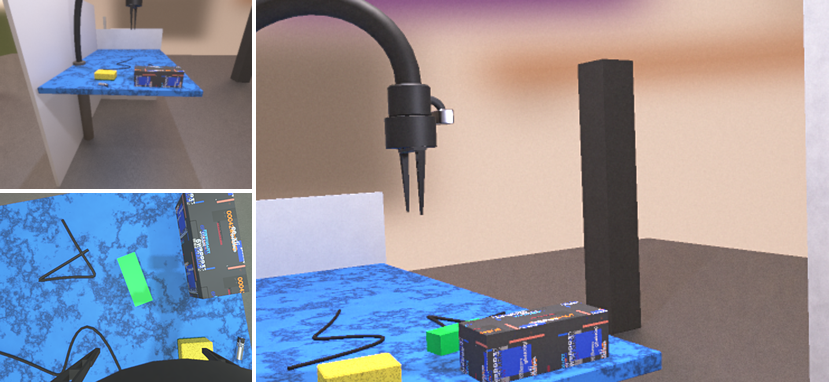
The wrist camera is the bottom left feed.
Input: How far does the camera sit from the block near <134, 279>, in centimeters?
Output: It's 33.7 cm away.
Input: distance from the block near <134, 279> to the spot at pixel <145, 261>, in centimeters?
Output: approx 6.2 cm
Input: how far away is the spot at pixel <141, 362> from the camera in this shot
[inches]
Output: Its depth is about 14.6 in.
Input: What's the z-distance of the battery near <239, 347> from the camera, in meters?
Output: Somewhere near 0.344 m.
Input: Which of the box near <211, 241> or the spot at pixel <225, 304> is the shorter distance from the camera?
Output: The closer one is the box near <211, 241>.
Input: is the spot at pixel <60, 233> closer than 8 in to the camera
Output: Nope
